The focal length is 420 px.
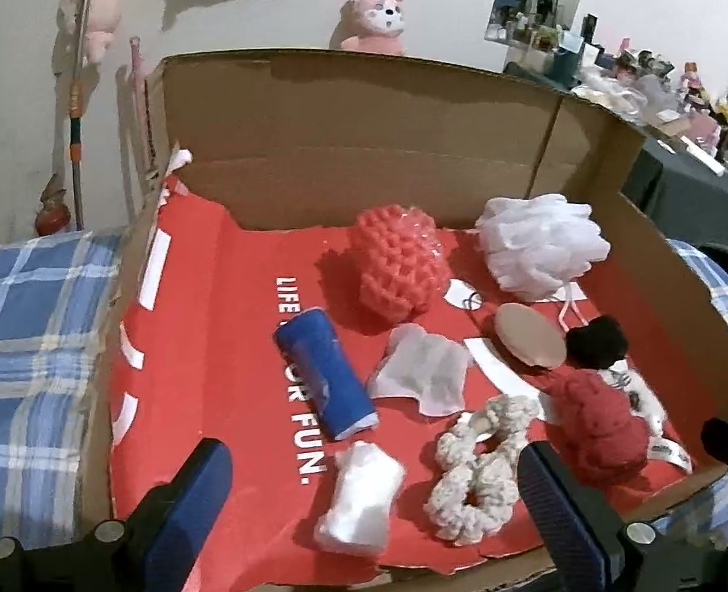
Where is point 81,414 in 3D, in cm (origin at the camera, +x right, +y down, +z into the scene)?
(-15.1, 5.9, 17.9)

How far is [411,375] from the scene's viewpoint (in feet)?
0.70

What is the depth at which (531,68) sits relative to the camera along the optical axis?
3.422 feet

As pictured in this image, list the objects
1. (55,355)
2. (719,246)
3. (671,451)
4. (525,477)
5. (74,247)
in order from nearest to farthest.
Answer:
(525,477) < (671,451) < (55,355) < (74,247) < (719,246)

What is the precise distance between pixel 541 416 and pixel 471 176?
18.8 cm

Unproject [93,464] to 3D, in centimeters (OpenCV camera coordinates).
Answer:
(-9.0, 5.3, 10.8)

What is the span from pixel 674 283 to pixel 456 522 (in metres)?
0.24

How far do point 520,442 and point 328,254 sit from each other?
182 mm

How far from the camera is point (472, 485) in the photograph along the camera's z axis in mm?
163

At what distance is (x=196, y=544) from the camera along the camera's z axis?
79 mm

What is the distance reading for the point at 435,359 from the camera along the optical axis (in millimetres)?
222

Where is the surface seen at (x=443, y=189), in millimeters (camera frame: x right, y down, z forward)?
(62, -84, 317)

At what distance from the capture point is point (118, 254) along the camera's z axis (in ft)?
0.90

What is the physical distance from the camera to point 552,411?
22.3cm

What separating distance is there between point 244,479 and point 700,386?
299mm

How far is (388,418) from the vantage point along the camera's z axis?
20.6cm

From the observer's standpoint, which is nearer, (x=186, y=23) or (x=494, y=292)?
(x=494, y=292)

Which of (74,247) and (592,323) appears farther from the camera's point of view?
(74,247)

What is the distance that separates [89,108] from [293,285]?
43.40 inches

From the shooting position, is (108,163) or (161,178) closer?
(161,178)

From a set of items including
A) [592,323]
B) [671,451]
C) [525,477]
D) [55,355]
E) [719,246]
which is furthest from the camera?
[719,246]

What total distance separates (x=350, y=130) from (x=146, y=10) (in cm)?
97.7

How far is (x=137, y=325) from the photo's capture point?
0.18 m
